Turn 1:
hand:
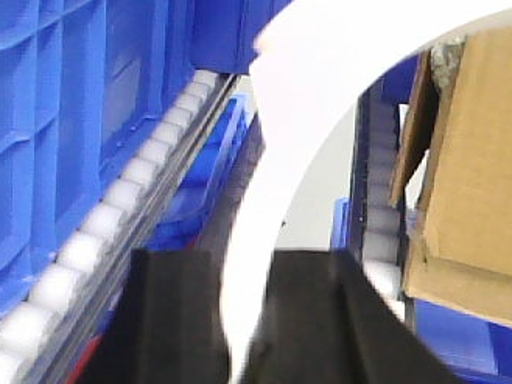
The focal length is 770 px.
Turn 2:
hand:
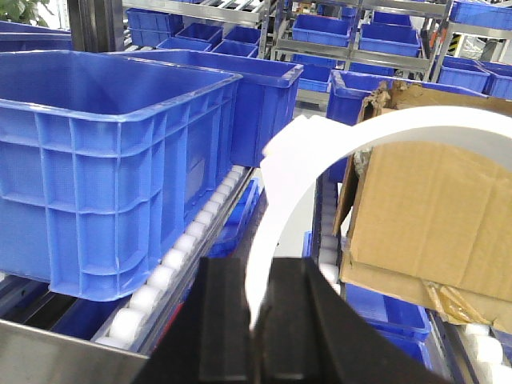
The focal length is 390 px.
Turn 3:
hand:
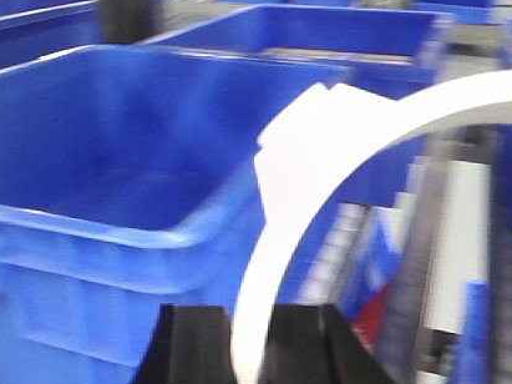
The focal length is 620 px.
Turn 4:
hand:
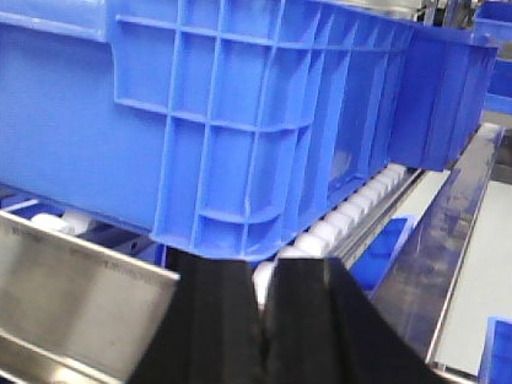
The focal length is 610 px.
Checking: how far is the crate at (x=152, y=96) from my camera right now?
38.1 cm
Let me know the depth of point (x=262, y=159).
37.8 cm
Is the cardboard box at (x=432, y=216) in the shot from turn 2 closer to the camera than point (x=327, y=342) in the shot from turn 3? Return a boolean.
false
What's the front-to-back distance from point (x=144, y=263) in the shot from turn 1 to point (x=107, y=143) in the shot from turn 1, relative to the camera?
41.1 cm
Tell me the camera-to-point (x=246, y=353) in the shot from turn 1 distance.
9.8 cm
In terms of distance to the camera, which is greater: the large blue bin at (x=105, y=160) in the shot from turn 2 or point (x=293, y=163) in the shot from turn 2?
the large blue bin at (x=105, y=160) in the shot from turn 2
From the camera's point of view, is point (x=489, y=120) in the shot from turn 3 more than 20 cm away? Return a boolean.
false
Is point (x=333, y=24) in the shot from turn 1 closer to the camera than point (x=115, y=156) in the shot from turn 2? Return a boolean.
true
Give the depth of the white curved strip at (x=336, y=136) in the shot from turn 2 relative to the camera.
11.7 cm
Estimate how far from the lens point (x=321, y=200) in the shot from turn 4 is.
49.3 cm
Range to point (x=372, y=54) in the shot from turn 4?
54.3 cm
